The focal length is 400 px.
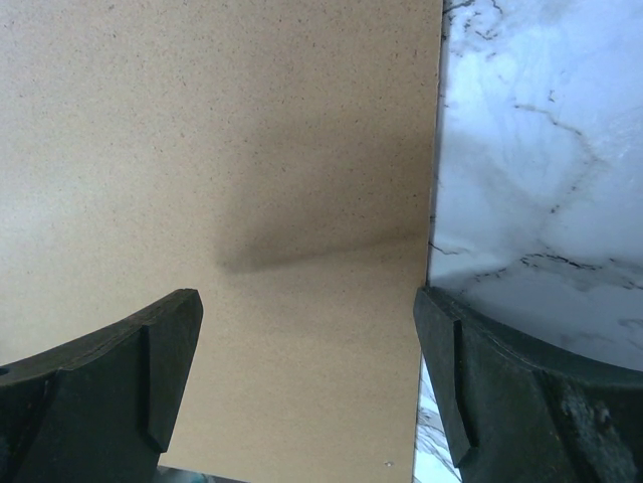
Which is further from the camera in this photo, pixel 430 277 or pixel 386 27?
pixel 430 277

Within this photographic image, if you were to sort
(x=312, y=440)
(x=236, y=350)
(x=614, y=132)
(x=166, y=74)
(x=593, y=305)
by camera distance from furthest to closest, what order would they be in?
(x=312, y=440) > (x=236, y=350) > (x=166, y=74) > (x=593, y=305) > (x=614, y=132)

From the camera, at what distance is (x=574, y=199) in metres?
0.094

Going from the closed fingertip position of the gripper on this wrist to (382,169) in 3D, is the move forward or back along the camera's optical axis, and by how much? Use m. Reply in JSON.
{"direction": "back", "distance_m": 0.022}

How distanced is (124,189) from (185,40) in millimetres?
73

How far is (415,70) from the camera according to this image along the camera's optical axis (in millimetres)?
109

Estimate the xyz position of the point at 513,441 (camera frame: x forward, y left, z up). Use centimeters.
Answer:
(7.5, -3.7, -3.8)

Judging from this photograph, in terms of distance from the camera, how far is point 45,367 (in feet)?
0.246

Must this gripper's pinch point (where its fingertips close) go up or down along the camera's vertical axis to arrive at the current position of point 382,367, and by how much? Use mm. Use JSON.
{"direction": "down", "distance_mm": 38}

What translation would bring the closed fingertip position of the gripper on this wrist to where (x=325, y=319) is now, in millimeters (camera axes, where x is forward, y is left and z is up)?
(28, -6, -14)

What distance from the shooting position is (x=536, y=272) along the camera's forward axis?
0.111 meters

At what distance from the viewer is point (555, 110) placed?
8.8 cm

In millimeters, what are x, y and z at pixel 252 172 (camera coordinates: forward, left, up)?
(145, 26, 26)

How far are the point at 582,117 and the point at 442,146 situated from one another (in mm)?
37

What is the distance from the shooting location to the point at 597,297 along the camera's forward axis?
10.1 cm

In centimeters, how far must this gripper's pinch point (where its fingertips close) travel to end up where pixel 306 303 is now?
2.6

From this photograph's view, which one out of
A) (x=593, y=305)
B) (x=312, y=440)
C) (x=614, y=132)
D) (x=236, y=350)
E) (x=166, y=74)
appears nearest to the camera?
(x=614, y=132)

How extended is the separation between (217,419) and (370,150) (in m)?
0.209

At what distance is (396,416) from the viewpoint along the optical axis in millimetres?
203

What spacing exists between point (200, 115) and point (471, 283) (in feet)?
0.366

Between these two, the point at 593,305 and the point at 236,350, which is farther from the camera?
the point at 236,350

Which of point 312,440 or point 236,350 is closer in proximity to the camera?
point 236,350

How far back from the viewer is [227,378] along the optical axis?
0.742 feet

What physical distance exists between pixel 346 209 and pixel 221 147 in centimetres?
5.1

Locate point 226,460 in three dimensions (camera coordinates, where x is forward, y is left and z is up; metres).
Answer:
(0.280, 0.070, -0.155)

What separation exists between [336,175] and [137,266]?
11.7cm

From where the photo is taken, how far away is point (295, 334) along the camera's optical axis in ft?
0.618
